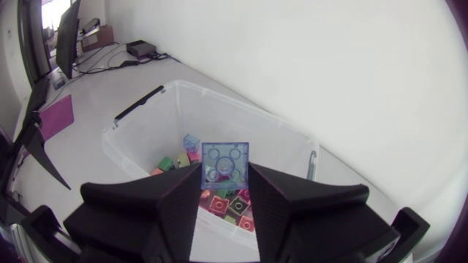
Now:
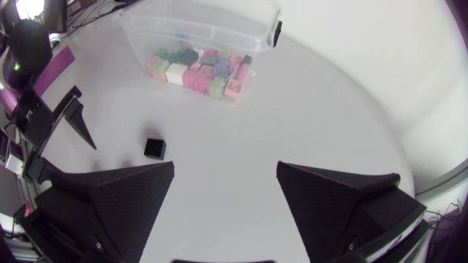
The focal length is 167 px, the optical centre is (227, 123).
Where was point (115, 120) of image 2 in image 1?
hidden
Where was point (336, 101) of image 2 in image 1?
hidden
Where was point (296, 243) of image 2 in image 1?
out of view
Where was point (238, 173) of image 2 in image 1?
out of view
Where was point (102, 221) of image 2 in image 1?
on the gripper
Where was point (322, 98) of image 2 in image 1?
hidden
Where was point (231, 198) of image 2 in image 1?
out of view
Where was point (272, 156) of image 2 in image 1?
out of view
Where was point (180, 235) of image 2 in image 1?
out of view
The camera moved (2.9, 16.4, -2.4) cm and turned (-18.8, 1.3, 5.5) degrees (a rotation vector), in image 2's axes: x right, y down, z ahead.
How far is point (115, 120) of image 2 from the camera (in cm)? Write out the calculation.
In image 1: hidden, so can't triangulate
Depth ≈ 29.8 cm
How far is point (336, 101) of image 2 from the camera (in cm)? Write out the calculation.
In image 1: hidden, so can't triangulate
Depth ≈ 38.4 cm
